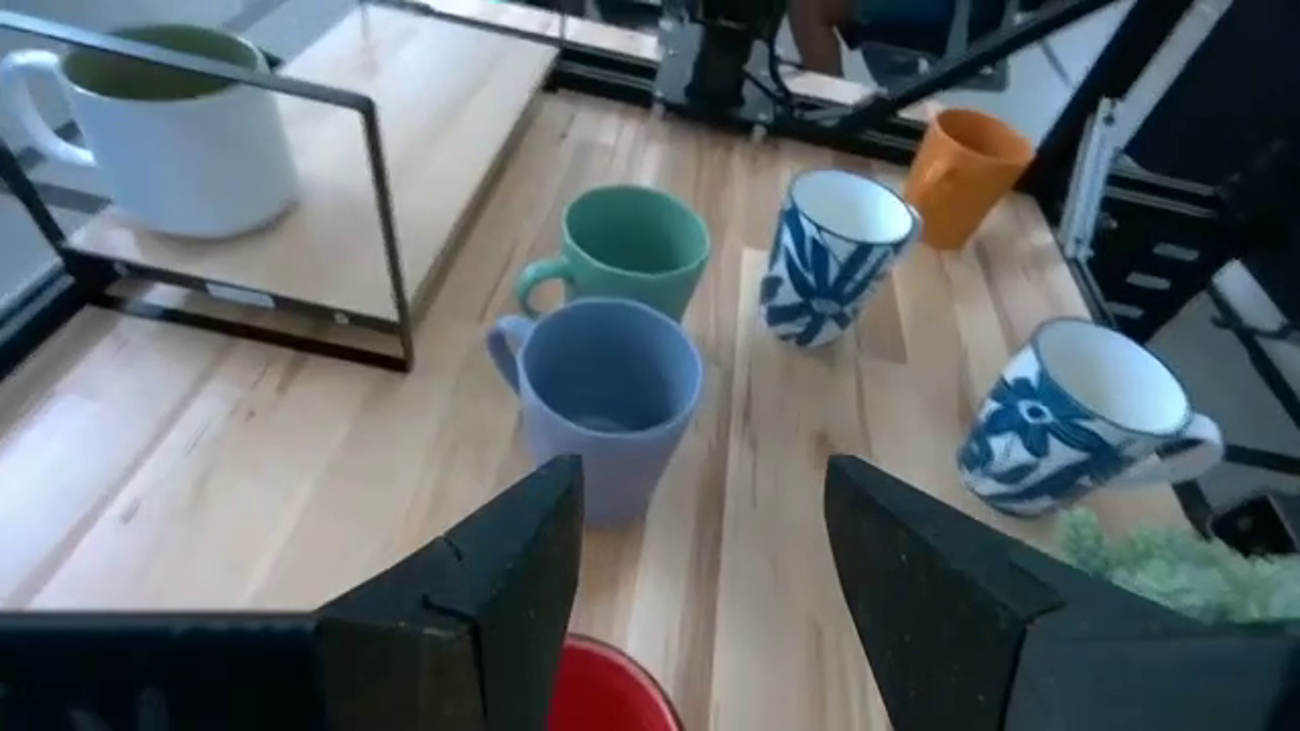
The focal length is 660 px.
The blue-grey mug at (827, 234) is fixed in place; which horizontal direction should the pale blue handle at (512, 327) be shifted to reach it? right
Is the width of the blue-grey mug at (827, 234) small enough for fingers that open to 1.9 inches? no
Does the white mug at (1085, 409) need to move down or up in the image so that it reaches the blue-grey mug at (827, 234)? up
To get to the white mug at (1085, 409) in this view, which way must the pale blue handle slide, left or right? right
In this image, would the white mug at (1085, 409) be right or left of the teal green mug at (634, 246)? right
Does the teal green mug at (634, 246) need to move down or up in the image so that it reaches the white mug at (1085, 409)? down
